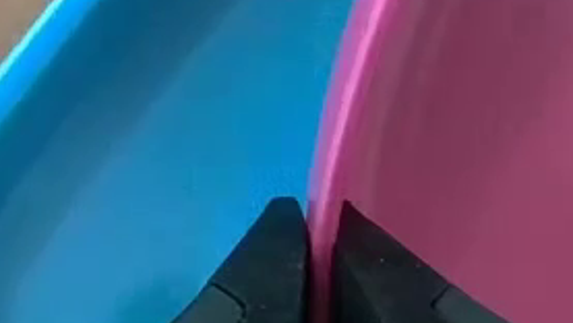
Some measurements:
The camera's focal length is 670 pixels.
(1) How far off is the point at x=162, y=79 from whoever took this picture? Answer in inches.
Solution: That's 7 in.
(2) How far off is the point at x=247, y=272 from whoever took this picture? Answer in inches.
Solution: That's 3 in.
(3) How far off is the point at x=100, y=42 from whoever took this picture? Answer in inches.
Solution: That's 7 in.
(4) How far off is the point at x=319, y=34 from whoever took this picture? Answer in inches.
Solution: That's 8 in.
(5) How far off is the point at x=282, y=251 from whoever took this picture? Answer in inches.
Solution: That's 3 in.
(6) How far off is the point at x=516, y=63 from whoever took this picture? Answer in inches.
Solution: That's 5 in.
